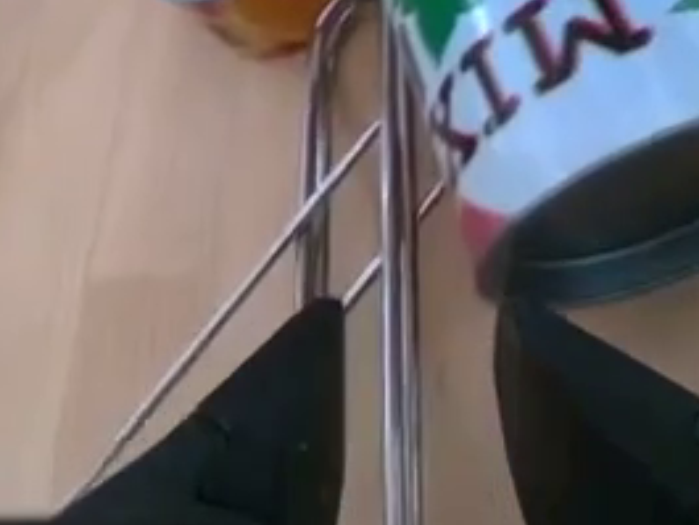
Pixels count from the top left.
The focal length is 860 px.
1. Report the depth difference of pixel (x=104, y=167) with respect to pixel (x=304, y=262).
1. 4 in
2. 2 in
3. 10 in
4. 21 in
2. 2 in
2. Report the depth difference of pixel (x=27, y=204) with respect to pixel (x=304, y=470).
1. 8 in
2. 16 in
1. 8 in
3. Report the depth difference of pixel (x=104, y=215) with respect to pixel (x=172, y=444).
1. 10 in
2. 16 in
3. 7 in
3. 7 in
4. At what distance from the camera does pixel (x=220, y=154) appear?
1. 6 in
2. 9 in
2. 9 in
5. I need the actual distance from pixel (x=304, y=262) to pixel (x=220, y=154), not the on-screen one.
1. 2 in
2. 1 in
1. 2 in
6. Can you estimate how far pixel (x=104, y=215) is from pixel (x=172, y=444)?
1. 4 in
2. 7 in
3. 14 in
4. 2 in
2. 7 in
